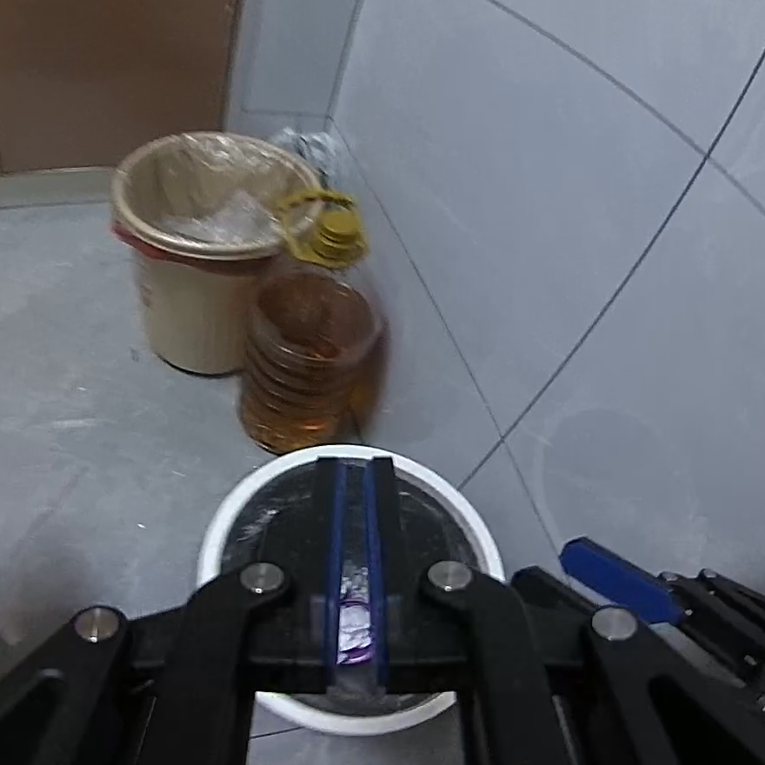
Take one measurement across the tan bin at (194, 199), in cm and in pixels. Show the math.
Physical size ≈ 32.7 cm
Edge pixels: (147, 340), (236, 134)
Size in pixels = √((236 - 147)² + (340 - 134)²) = 224 px
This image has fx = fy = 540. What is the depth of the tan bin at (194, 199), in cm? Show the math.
Depth = focal length · physical size / size in pixels = 540 · 32.7 / 224 = 78.8 cm
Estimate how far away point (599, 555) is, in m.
0.20
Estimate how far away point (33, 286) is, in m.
0.81
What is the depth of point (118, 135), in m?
0.89
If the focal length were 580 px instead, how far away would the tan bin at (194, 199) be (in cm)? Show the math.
Depth = focal length · physical size / size in pixels = 580 · 32.7 / 224 = 84.7 cm
